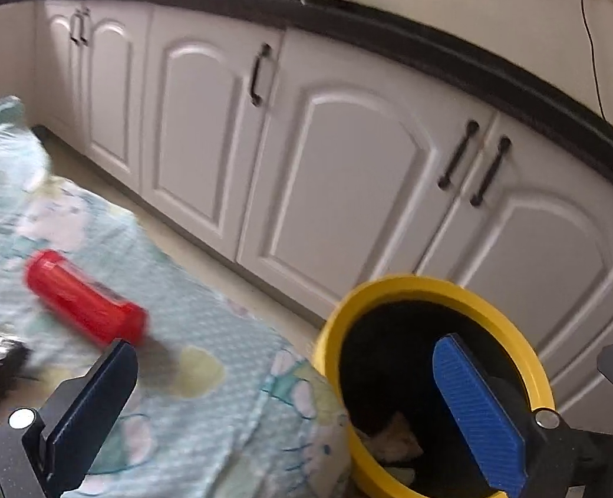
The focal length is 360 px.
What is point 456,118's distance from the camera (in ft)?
1.67

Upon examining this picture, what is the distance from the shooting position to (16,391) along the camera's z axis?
5.73 inches

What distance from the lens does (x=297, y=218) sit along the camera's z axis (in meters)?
0.76

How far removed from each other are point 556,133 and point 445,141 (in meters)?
0.18

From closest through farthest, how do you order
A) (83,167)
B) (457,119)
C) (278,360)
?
(278,360), (457,119), (83,167)

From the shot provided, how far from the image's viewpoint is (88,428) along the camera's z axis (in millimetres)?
69

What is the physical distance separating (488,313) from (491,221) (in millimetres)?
223

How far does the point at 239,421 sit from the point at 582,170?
0.56m

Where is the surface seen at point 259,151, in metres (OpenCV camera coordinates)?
(-0.096, -0.202, 0.731)

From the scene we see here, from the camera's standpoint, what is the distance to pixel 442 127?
527 millimetres

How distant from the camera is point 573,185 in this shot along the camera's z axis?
44.8cm

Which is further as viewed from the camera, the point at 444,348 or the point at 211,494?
the point at 211,494

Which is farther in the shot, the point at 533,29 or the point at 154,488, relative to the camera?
the point at 533,29

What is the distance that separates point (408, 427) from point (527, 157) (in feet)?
1.44

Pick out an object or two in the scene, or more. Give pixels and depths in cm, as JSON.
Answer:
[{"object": "red cylindrical plastic container", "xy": [83, 296], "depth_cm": 18.5}, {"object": "pale turquoise patterned cloth", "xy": [187, 400], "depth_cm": 18.4}]

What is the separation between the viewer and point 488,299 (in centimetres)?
61.3

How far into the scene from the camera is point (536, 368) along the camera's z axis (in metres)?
0.34

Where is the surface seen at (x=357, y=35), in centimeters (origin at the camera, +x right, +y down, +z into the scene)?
(8.7, -34.2, 50.9)
